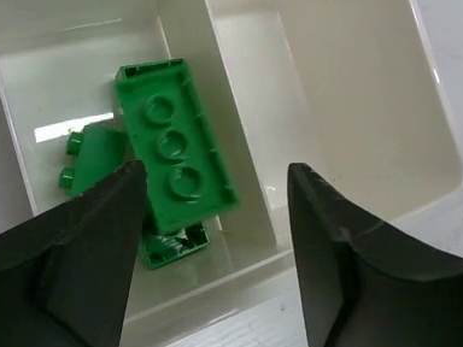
Along the approach direction, how far must the gripper still advance to reach the green brick at 173,145?
Options: 4.2 cm | 8.0 cm
4.2 cm
Where is the green brick at 173,145 left-right relative to the gripper fingers, and how far?
Options: right by 2.4 cm | left by 2.4 cm
left by 2.4 cm
